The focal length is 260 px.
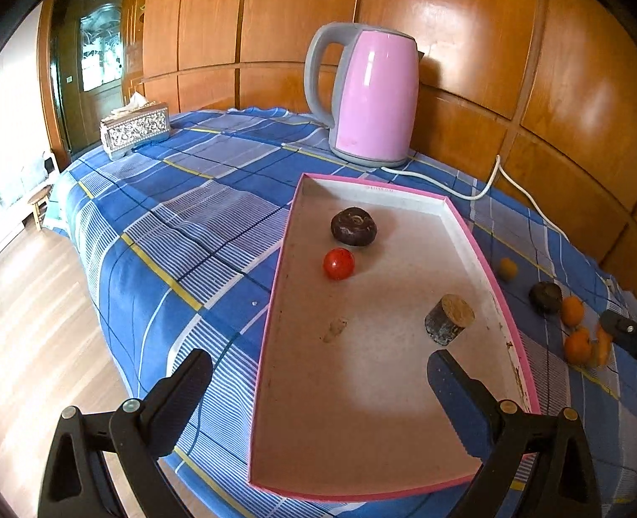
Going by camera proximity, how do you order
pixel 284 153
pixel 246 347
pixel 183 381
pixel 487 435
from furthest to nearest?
pixel 284 153, pixel 246 347, pixel 183 381, pixel 487 435

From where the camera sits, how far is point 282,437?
12.2cm

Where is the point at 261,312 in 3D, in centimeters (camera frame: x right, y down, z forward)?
(-4.2, 3.9, 18.3)

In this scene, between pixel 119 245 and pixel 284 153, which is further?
pixel 284 153

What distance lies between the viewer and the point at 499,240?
0.309 meters

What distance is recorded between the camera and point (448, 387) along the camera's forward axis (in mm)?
80

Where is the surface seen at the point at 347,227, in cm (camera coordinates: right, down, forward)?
(2.6, -2.9, 23.6)

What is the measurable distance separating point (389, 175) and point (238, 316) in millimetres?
319

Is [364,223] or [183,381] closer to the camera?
[183,381]

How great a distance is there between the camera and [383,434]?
12.7 cm

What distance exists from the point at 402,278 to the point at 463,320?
0.073 meters

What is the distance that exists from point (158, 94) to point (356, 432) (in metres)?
1.382

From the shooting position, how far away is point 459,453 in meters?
0.114

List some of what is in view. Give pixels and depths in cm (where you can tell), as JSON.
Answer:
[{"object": "pink tray", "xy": [274, 318]}, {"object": "counter", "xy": [161, 217], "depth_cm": 26.3}]

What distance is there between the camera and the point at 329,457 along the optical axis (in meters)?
0.116

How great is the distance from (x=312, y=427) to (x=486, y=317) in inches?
6.95

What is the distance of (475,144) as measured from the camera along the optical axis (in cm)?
43.9

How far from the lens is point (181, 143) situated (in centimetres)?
47.5
